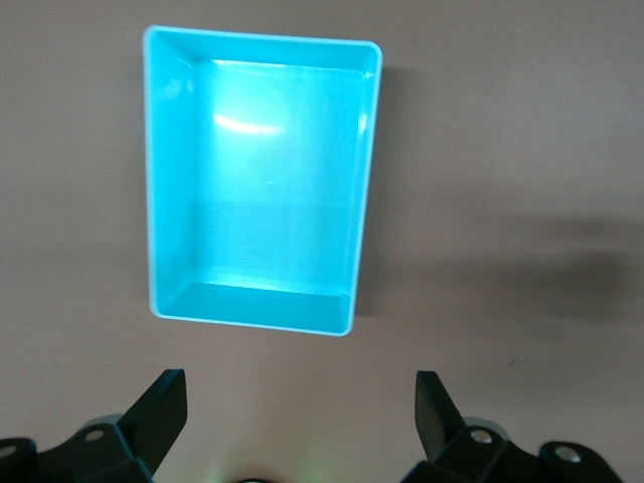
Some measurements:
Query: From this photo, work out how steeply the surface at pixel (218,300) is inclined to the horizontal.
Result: 87 degrees.
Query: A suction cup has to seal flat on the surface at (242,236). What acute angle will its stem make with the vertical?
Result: 1 degree.
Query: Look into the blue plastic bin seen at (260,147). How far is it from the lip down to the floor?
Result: 9.7 cm.
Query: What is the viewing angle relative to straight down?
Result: 14 degrees.
